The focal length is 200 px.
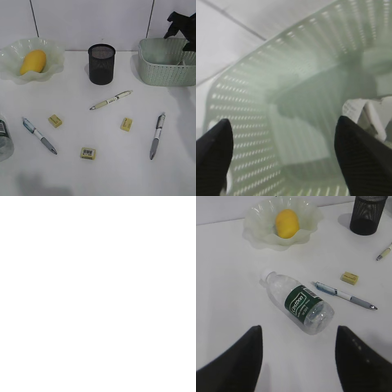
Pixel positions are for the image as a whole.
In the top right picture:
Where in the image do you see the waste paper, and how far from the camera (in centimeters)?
[377,112], 18.2 centimeters

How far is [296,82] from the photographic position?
249 mm

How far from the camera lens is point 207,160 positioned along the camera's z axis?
8.6cm

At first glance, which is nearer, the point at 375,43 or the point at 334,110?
the point at 375,43

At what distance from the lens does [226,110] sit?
21.3 centimetres

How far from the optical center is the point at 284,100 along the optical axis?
0.257 meters

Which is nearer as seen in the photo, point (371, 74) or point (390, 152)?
point (390, 152)

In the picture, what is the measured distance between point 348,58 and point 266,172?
6.10 inches

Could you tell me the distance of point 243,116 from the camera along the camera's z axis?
0.231m

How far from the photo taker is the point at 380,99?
209 millimetres

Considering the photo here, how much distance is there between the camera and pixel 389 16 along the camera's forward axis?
0.174m

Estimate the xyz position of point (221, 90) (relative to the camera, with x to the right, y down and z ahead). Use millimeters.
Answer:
(-78, -8, 212)

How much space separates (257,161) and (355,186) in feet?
0.482

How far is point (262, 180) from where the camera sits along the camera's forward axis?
0.698ft

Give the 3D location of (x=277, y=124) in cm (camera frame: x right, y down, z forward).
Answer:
(-2.2, 3.5, 26.0)

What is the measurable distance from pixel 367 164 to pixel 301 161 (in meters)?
0.169

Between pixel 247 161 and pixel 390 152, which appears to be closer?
pixel 390 152

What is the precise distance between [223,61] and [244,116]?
0.111 meters
